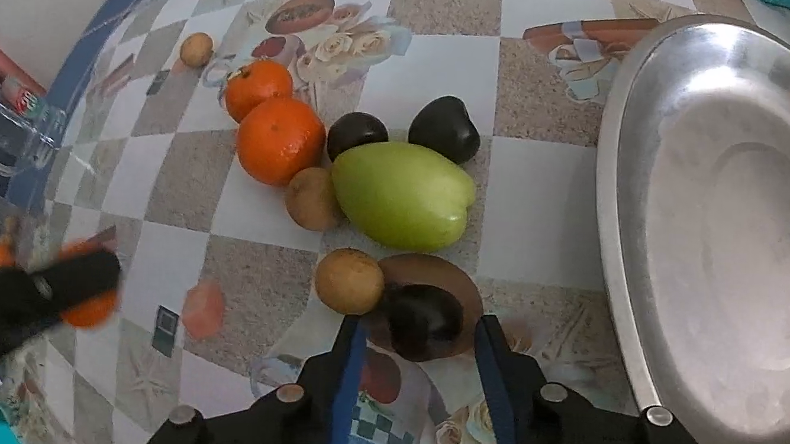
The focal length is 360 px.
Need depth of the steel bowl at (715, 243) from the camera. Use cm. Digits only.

11.9

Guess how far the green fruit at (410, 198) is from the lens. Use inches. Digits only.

4.6

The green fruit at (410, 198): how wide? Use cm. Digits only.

3.6

